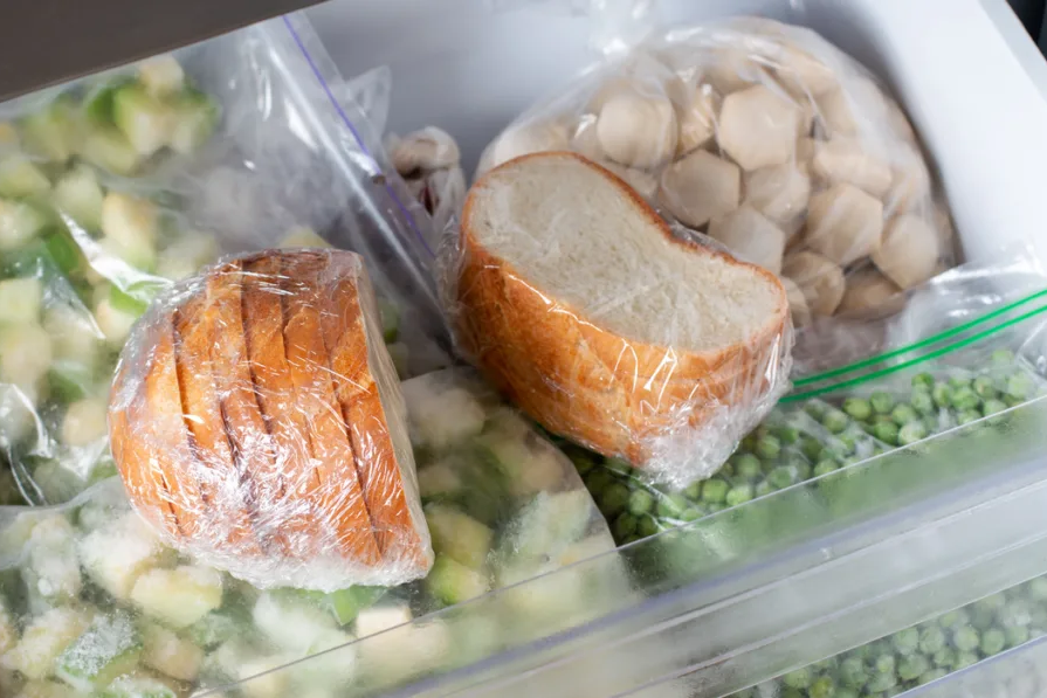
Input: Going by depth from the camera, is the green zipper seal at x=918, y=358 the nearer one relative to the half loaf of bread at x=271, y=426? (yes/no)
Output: no
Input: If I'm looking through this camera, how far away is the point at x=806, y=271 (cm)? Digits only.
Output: 61.7
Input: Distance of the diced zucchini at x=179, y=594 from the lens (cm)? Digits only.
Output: 50.1
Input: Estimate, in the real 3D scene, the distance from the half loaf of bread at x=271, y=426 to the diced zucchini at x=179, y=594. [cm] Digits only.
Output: 7.8
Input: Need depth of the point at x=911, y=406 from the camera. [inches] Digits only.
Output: 22.5
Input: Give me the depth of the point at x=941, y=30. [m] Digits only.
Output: 0.621
